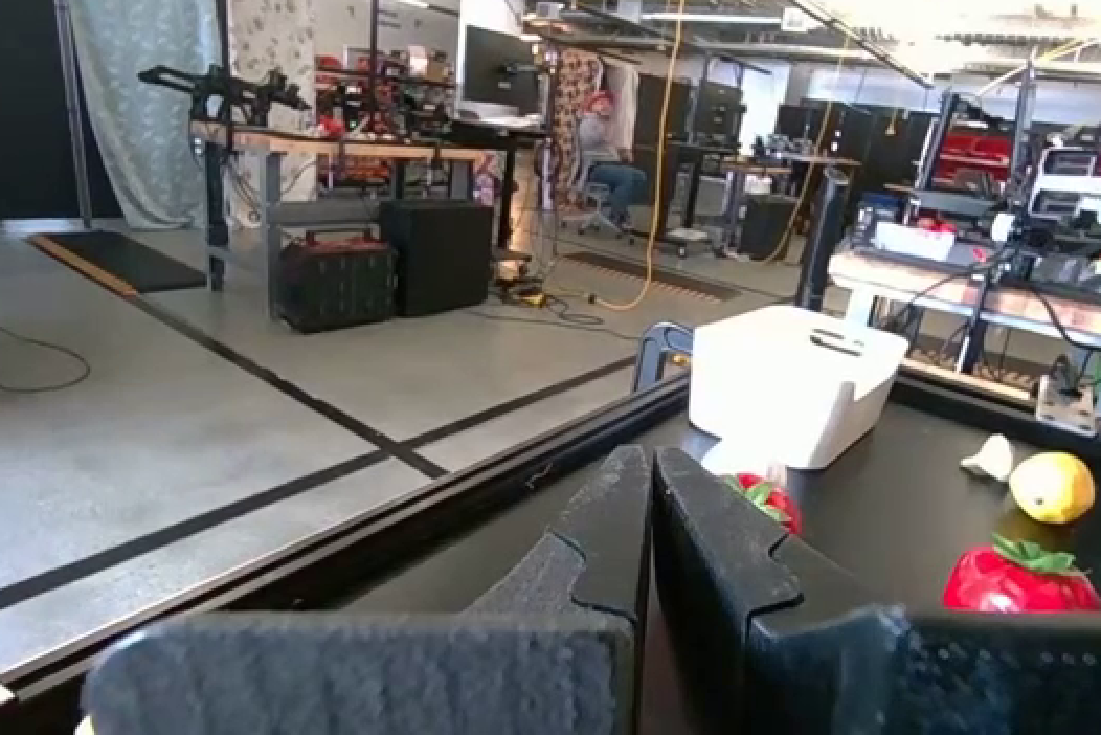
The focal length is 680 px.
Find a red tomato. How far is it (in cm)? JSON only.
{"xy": [1014, 576], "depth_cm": 32.5}
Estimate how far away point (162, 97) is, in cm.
410.1
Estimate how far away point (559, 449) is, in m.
0.494
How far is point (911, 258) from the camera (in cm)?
182.5
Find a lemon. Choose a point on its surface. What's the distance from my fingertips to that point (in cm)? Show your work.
Where the fingertips would meet: at (655, 482), depth ~ 11.0 cm
Lemon: at (1051, 476), depth ~ 49.3 cm
Ahead = object depth - fingertip depth = 49.3 - 11.0 = 38.3 cm
Right of the fingertips ~ 32.7 cm
Down from the fingertips ~ 6.4 cm
Straight-line distance = sqrt(ahead**2 + right**2 + down**2) = sqrt(38.3**2 + 32.7**2 + 6.4**2) = 50.8 cm
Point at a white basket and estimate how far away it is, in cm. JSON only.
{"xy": [794, 369], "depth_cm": 52.4}
